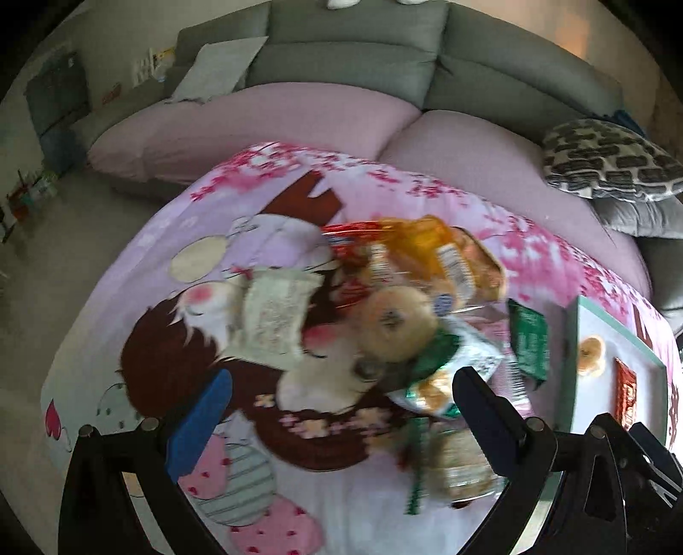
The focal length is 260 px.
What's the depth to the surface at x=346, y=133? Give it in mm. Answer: 475 millimetres
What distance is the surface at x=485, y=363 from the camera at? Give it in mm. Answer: 155 millimetres
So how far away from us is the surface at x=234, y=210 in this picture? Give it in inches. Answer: 11.0 inches
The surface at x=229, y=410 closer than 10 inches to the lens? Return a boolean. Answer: true
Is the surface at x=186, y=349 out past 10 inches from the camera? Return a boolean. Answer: false
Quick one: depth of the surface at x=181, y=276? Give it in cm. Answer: 22.6 centimetres
